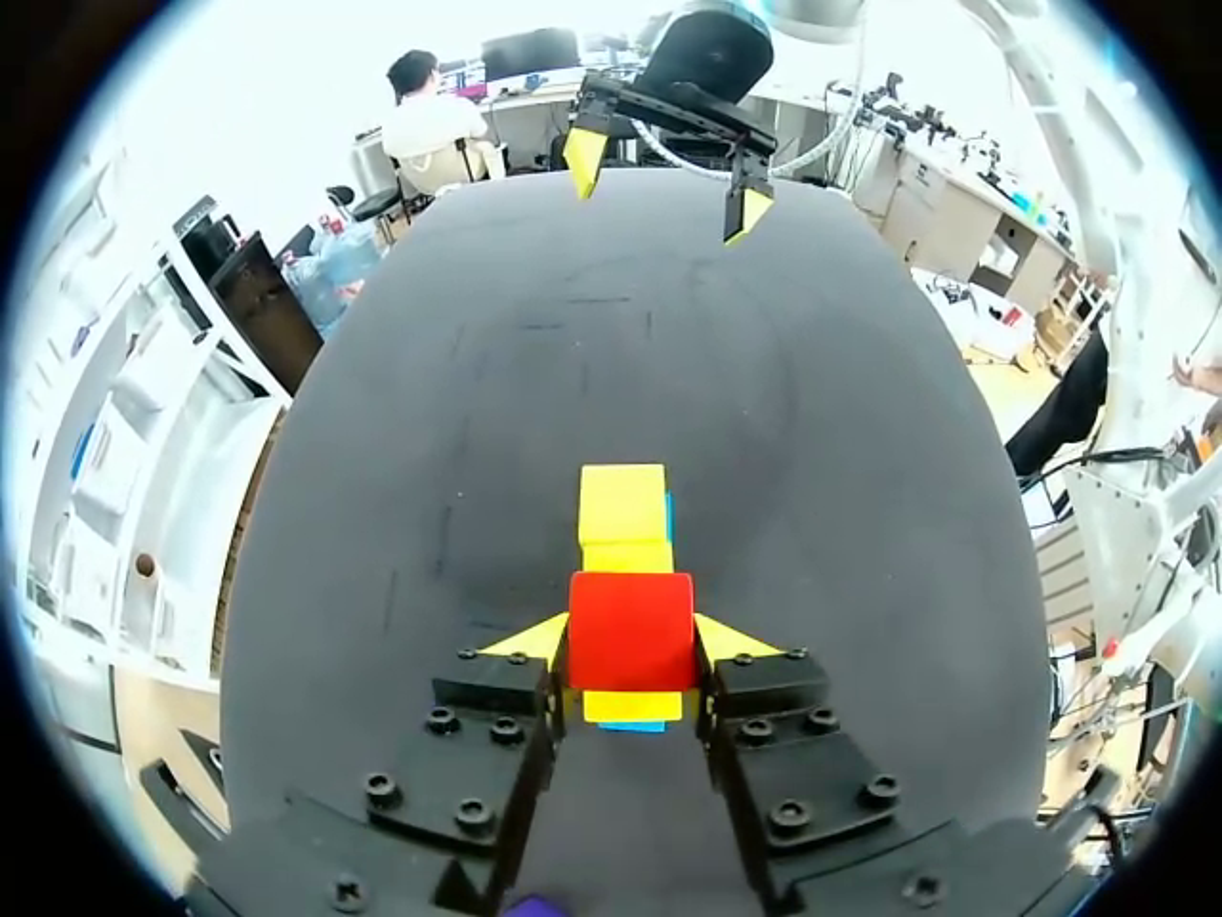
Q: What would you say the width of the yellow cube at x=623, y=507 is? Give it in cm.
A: Maybe 3.1 cm.
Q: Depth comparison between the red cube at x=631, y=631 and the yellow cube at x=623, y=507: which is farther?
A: I'd go with the yellow cube.
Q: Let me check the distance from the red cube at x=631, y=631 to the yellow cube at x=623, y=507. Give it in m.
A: My estimate is 0.050 m.
